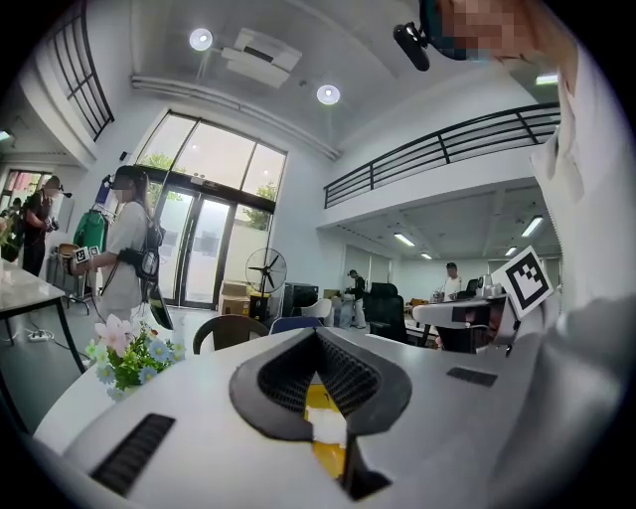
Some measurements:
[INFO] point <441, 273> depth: 4.12 meters.
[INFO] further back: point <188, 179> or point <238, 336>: Point <188, 179>.
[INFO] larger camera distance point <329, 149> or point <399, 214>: Point <329, 149>.
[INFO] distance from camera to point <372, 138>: 2.65 meters.
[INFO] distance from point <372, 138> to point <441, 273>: 4.62 meters.
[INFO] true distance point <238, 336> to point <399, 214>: 3.00 meters.
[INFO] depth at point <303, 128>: 3.05 meters.
